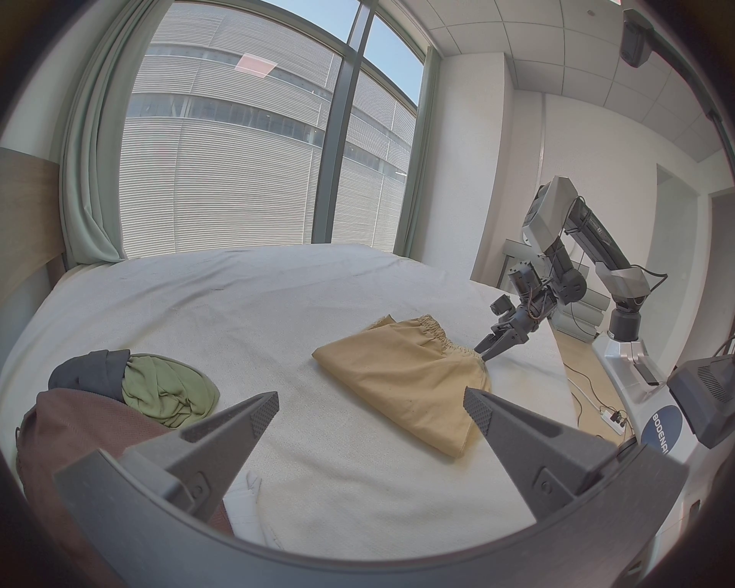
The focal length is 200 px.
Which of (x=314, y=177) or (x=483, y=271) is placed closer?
(x=314, y=177)

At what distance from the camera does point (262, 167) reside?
1025 millimetres

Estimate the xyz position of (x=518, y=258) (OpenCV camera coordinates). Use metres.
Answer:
(1.706, -0.405, 1.884)

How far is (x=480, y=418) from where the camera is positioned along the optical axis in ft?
0.24

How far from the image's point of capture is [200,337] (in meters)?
0.29

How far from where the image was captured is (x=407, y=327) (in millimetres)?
393

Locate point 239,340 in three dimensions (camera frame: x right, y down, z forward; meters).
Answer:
(-0.230, 0.083, 0.313)

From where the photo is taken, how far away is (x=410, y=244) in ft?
6.95

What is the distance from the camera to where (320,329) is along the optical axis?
405mm

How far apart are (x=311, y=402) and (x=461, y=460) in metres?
0.21

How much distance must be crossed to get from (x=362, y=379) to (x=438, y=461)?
0.471 feet

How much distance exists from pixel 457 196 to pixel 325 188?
1.31 metres

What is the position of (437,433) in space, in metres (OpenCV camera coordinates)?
(0.082, 0.161, 0.194)

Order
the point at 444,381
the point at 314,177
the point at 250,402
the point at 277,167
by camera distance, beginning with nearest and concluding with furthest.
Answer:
the point at 250,402
the point at 444,381
the point at 277,167
the point at 314,177

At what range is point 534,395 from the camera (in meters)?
0.28

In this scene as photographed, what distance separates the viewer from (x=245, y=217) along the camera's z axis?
1069mm

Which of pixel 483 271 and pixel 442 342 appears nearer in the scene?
pixel 442 342

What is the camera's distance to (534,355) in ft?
1.37

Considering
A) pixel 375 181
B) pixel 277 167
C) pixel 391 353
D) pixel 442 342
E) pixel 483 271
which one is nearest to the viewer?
pixel 391 353

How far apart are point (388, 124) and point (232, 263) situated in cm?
190.0

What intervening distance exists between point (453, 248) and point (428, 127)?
52.55 inches

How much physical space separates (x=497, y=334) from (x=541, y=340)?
0.34m

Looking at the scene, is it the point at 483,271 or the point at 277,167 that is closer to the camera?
the point at 277,167
